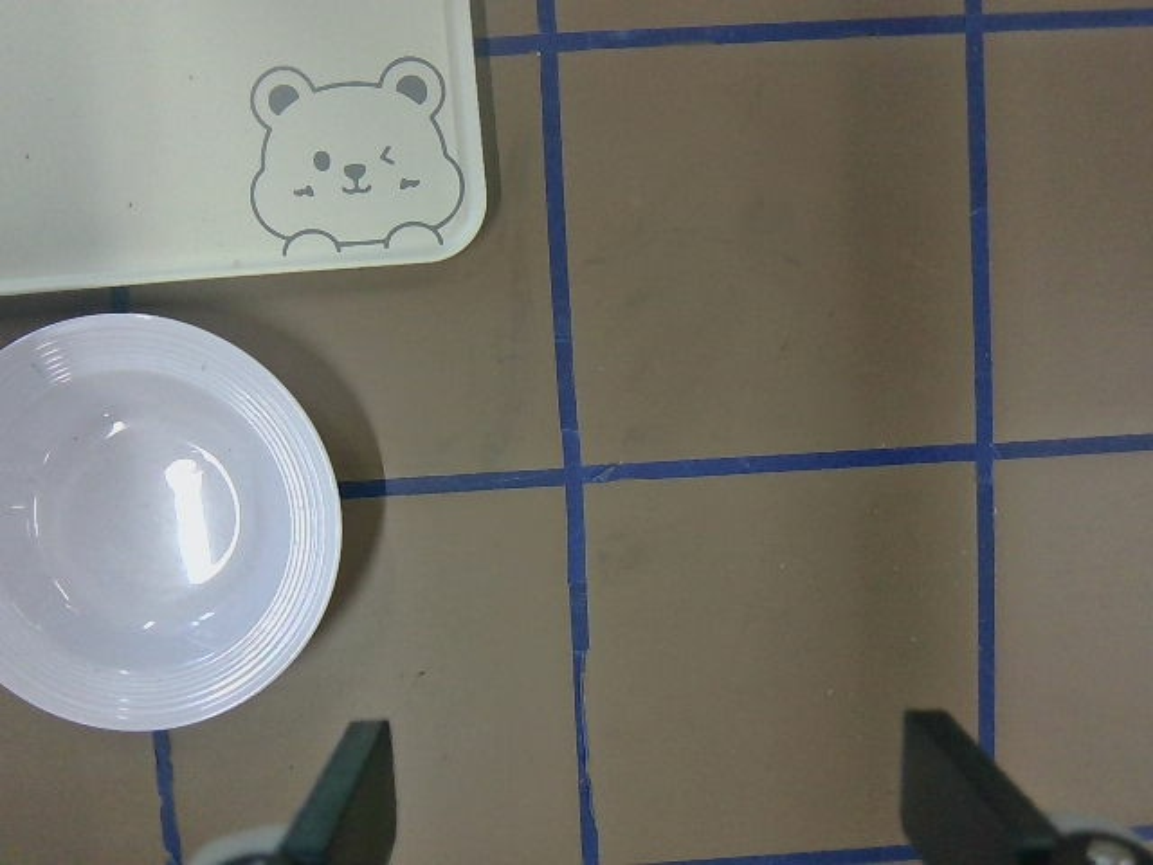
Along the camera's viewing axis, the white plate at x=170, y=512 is 46.8 cm out.
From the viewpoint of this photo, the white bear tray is 45.3 cm away.
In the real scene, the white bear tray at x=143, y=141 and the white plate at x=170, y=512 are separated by 20.5 cm, point to point.
